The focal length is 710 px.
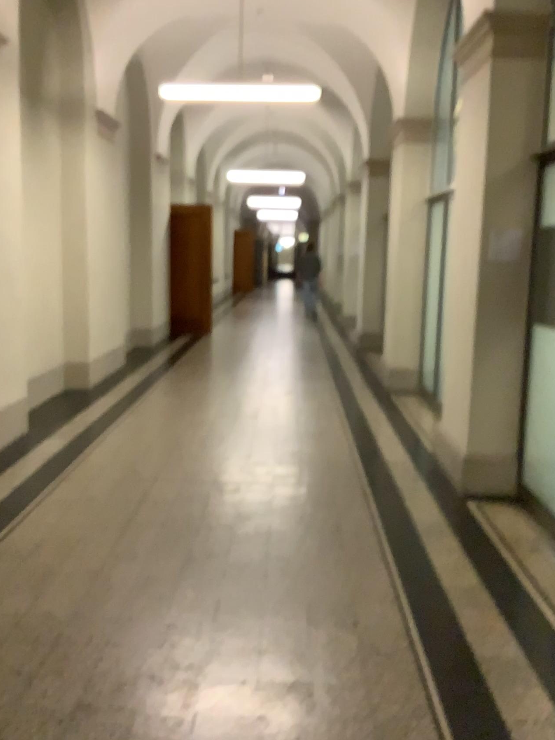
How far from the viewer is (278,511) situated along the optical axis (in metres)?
4.25

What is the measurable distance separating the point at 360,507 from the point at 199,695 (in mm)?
1988

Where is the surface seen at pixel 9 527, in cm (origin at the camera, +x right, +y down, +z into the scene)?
(-146, 86, 392)

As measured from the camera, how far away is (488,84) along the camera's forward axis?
440cm

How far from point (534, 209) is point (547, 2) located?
4.08 ft

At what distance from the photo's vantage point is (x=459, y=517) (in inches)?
167

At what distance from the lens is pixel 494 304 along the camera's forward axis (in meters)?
4.56

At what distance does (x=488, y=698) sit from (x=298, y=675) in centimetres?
68

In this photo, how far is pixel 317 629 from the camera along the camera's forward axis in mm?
2965

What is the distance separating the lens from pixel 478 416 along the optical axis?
4.68 meters

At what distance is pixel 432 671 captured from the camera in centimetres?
267

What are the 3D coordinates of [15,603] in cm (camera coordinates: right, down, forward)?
(-113, 101, 312)

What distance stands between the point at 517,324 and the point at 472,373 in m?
0.44

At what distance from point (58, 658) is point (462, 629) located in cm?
161

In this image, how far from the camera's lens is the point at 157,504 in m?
4.30

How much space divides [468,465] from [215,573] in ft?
6.67

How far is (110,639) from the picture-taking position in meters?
2.86

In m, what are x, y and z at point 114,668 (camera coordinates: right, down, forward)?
(-0.60, 1.10, 2.67)
